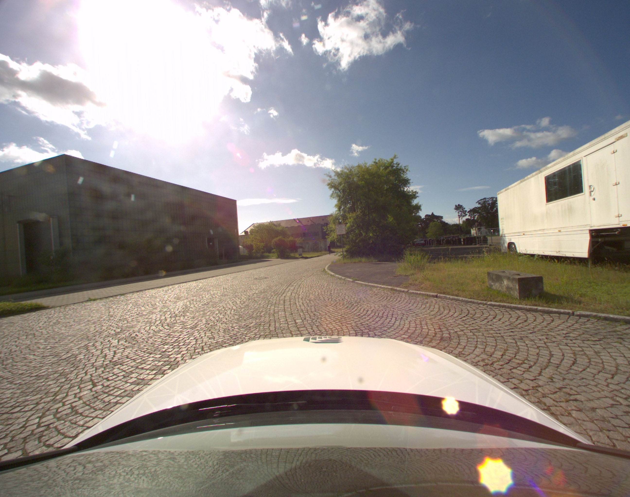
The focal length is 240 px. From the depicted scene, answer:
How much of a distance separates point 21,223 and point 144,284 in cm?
1960

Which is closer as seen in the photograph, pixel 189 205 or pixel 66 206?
pixel 66 206

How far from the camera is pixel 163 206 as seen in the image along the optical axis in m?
28.0

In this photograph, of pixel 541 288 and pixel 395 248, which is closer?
pixel 541 288

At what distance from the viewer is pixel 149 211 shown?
26.4m

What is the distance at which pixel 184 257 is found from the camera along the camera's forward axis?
27011 mm

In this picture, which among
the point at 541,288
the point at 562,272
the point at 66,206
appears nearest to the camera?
the point at 541,288

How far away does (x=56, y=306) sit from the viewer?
7982mm

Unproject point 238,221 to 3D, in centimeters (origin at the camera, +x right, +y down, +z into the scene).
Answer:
(-1433, -452, 4166)

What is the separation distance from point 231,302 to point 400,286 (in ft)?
17.0

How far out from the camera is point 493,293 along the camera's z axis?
18.1 feet

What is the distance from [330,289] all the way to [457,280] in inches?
154

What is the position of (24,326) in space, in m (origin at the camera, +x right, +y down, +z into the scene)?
(-7.27, 1.93, 5.81)

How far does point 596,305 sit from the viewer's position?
414 centimetres

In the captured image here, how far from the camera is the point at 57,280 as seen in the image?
49.9 ft

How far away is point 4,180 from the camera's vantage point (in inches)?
893

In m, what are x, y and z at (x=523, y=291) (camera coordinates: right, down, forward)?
(4.34, 0.93, 5.00)

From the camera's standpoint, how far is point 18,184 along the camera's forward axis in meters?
22.0

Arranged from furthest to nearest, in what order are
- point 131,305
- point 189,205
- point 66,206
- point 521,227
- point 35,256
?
1. point 189,205
2. point 35,256
3. point 66,206
4. point 521,227
5. point 131,305

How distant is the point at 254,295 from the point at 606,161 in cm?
1060

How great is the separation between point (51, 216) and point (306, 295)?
1030 inches

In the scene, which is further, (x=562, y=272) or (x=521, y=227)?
(x=521, y=227)

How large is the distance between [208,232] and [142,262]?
1059 centimetres
